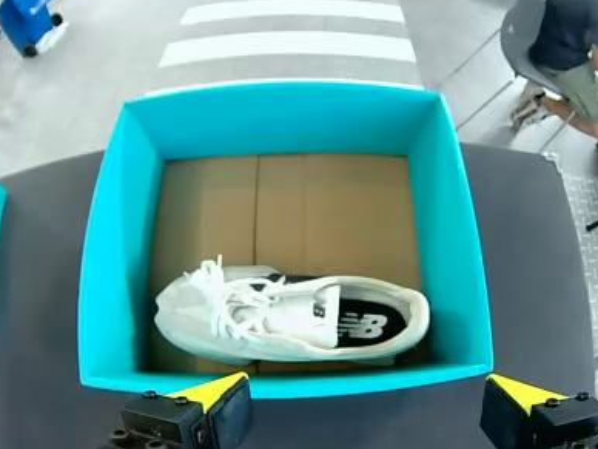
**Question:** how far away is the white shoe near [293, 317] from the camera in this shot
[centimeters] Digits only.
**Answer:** 27.7

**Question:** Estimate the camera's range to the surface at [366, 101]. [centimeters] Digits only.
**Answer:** 34.7

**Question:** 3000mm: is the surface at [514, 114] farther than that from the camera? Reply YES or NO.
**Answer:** NO

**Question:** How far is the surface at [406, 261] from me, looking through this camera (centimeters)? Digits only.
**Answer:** 39.4

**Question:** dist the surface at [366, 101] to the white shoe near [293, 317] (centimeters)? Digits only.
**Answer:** 24.5

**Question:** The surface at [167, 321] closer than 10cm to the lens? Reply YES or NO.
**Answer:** NO

